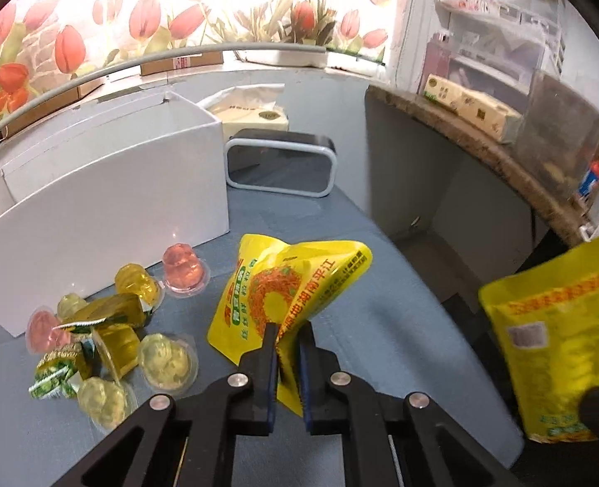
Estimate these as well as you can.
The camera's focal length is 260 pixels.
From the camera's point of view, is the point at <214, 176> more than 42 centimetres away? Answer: No.
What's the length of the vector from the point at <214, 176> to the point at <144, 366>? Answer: 16.1 centimetres.
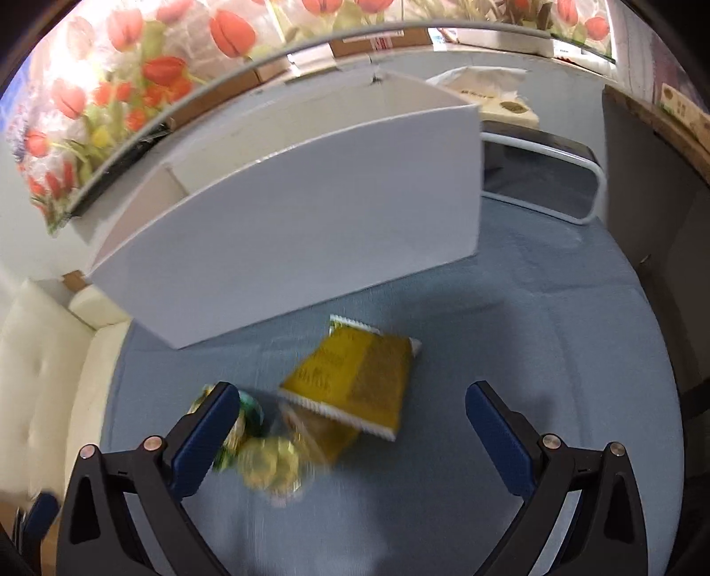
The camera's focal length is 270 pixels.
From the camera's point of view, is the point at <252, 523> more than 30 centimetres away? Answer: No.
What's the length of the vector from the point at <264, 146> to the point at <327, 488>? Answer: 33.9 centimetres.
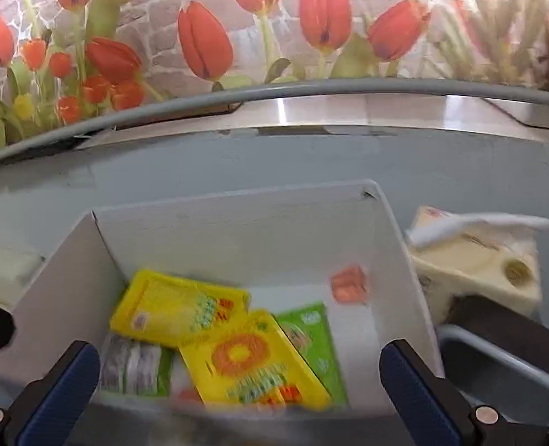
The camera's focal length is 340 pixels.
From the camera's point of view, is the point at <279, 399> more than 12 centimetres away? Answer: Yes.
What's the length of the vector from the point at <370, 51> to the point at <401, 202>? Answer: 19.6 centimetres.
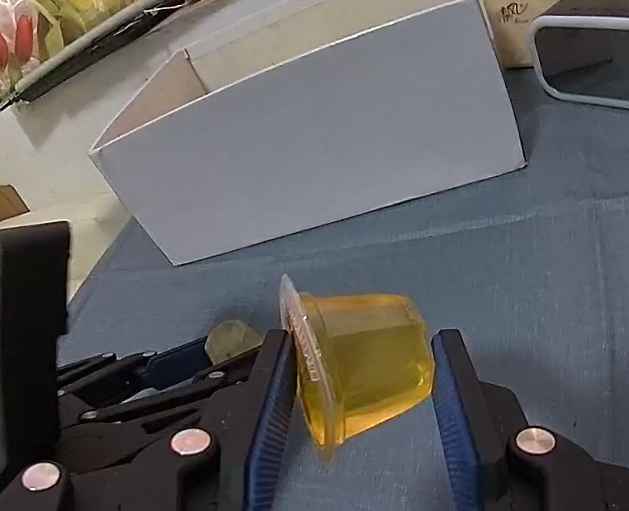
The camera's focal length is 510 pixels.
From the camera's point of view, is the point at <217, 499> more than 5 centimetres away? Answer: Yes.
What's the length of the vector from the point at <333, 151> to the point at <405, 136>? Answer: 4.7 centimetres.
